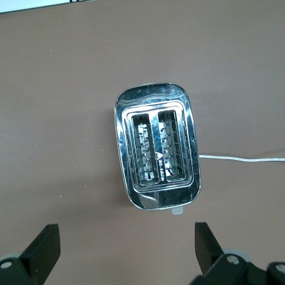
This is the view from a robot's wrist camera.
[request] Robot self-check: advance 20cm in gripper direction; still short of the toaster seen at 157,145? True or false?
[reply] true
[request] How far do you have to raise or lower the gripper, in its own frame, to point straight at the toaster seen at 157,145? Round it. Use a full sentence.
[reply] The gripper's vertical error to the toaster seen at 157,145, expressed in its own frame, is 2cm up.
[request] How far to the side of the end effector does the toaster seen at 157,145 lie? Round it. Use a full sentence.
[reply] The left-right offset of the toaster seen at 157,145 with respect to the end effector is 4cm right.
